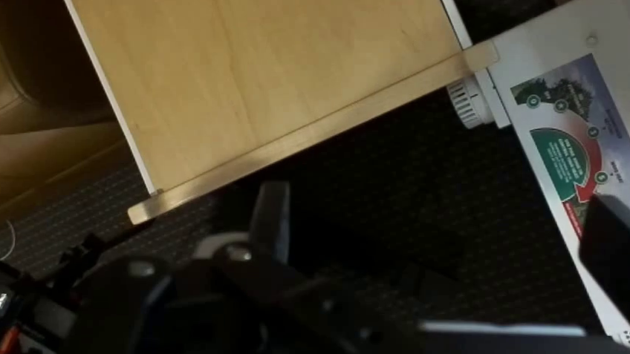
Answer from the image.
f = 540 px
* **sensor-to-radiator at pixel (610,98) distance (inches):** 18.6
* **dist the radiator at pixel (610,98) to the point at (518,237) (inches):** 27.1
* **depth reading for the point at (233,247) (inches):** 4.6
* **closer to viewer the point at (607,107) vs the point at (364,194):** point at (607,107)
* **depth to the point at (196,279) (inches):** 4.6
* **farther from viewpoint the point at (512,11) vs the point at (195,214):** point at (195,214)
* **the point at (518,237) range from camera (inches):** 43.8
* **distance from the point at (512,11) to the point at (364,194) (inches):** 19.2
